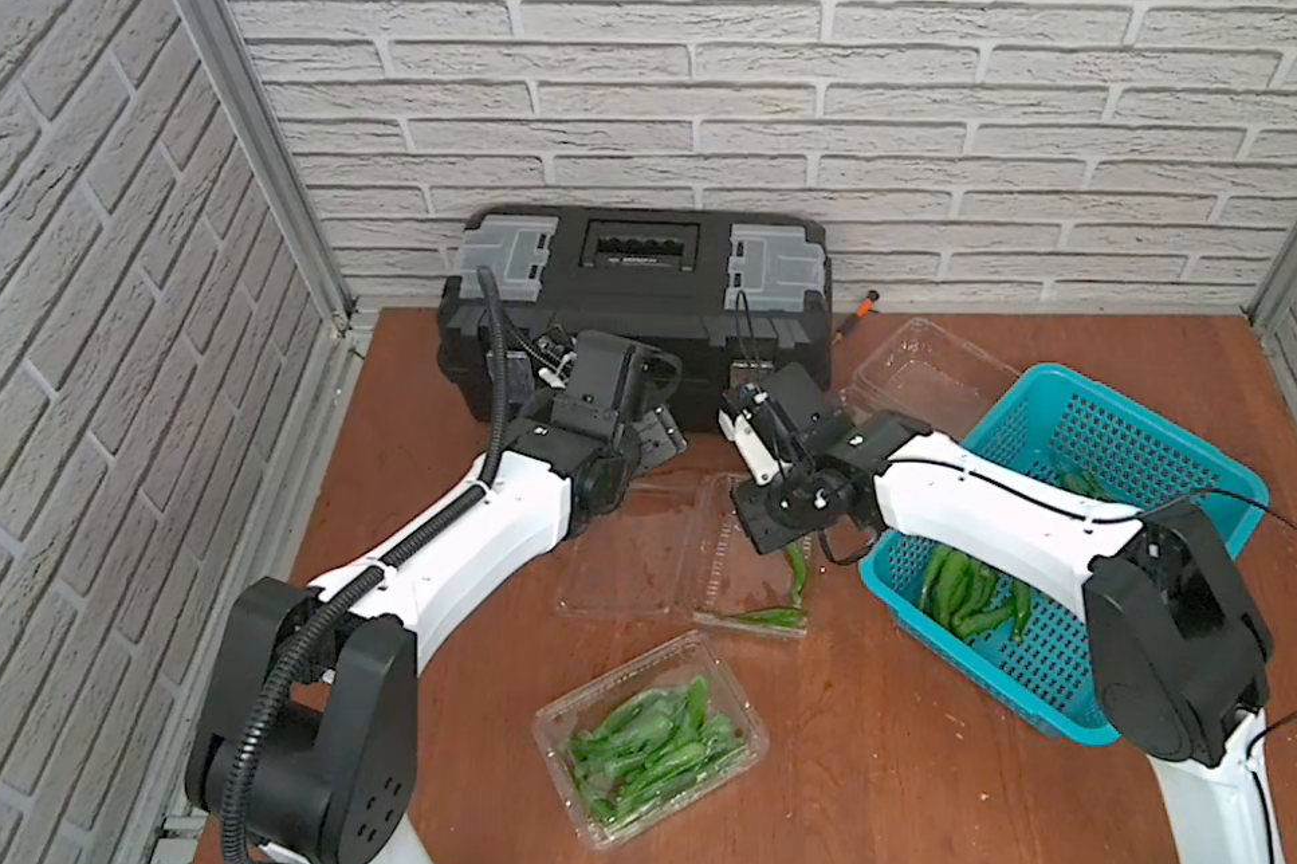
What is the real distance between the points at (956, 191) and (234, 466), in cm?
86.6
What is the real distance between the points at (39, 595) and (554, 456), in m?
0.445
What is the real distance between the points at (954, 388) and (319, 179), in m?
0.785
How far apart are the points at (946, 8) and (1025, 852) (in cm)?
79.2
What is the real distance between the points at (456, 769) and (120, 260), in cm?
53.5
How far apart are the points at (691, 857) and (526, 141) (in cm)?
76.2
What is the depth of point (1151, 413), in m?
1.000
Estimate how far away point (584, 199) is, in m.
1.151
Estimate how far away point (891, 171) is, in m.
1.124
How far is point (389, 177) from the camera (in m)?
1.127
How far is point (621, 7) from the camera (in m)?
0.970
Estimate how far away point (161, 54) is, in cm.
90.3
